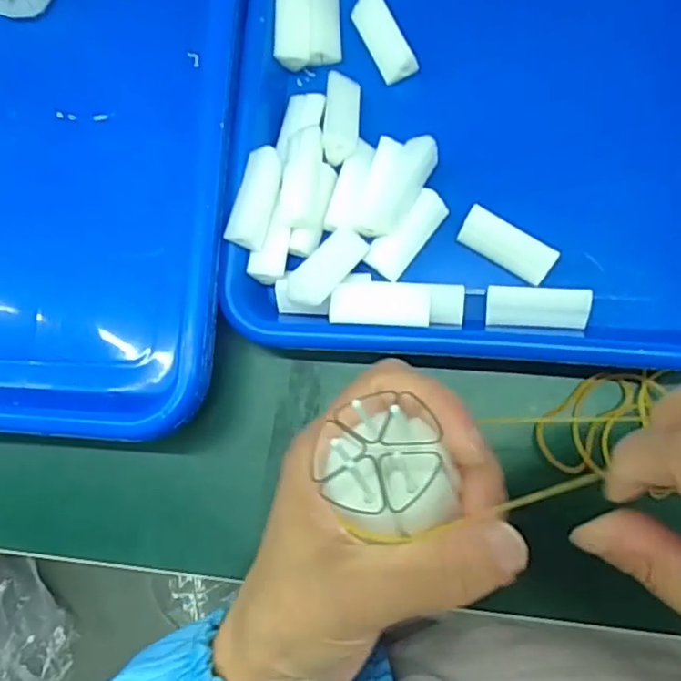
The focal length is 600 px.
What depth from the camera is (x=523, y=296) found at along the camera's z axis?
0.28 metres

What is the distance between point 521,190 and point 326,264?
111 millimetres

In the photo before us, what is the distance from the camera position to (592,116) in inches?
12.37

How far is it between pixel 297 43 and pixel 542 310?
0.18 meters

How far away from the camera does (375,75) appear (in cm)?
31.6

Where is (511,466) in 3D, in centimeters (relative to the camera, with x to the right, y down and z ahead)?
(8.3, 6.1, 29.0)

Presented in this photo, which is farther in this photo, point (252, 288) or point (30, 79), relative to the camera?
point (30, 79)

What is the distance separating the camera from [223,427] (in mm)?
301

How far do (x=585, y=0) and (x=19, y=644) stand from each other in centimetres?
102.3

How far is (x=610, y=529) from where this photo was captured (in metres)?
0.19

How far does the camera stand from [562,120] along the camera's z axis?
31.7cm

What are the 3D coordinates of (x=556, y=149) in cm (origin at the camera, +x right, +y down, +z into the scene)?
(11.4, -10.0, 31.5)

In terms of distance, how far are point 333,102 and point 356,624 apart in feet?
0.77

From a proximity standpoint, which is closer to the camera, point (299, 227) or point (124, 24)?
point (299, 227)

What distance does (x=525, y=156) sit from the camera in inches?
12.32

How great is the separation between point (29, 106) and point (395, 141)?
7.85 inches

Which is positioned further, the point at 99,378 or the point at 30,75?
the point at 30,75

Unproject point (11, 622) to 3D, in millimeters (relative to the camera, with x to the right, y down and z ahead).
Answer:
(-477, 409, 868)

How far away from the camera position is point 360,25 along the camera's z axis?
318 millimetres

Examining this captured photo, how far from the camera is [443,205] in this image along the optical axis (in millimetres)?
295

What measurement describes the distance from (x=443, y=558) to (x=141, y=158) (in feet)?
0.81
